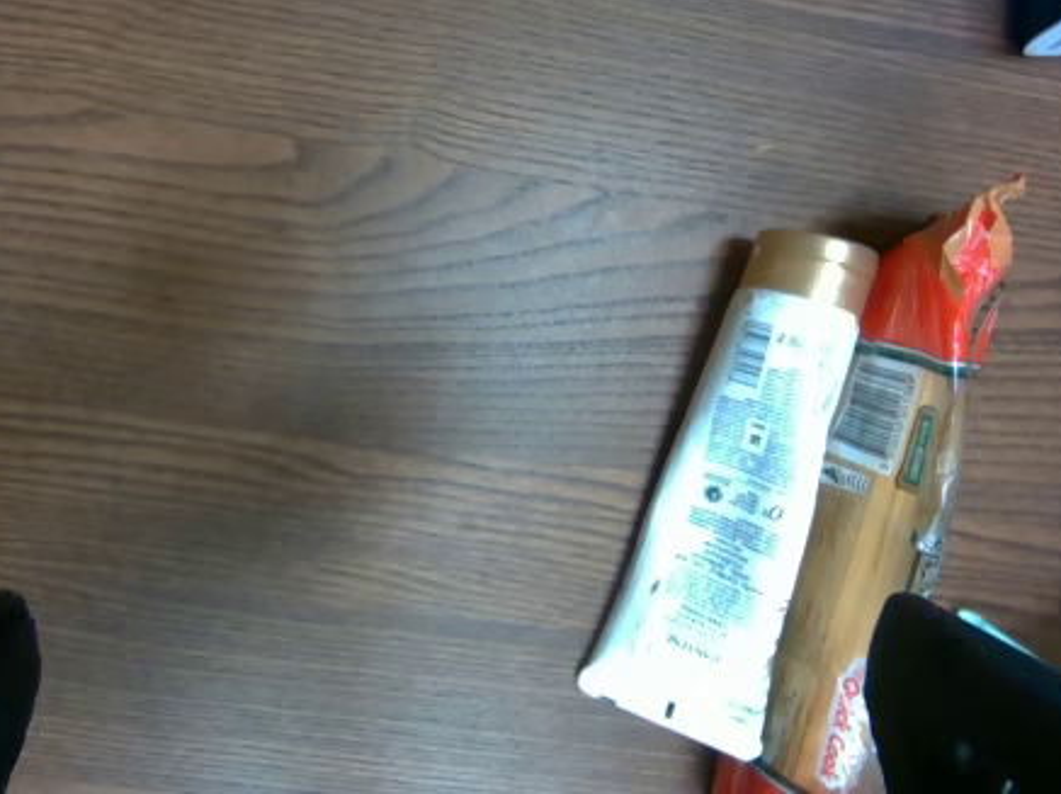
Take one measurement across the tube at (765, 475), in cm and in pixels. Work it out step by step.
True span ~ 21.3 cm
Edge pixels: (664, 727), (859, 245)
Span in pixels = sqrt((859 - 664)**2 + (727 - 245)**2) = 520 px
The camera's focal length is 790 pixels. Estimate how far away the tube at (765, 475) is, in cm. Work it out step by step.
Depth = focal length * true span / span in pixels = 790 * 21.3 / 520 = 32.4 cm
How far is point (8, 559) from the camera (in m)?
0.33
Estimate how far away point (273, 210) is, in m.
0.33
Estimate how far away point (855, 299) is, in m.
0.30
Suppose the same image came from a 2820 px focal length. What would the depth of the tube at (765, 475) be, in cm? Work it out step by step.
Depth = focal length * true span / span in pixels = 2820 * 21.3 / 520 = 115.5 cm
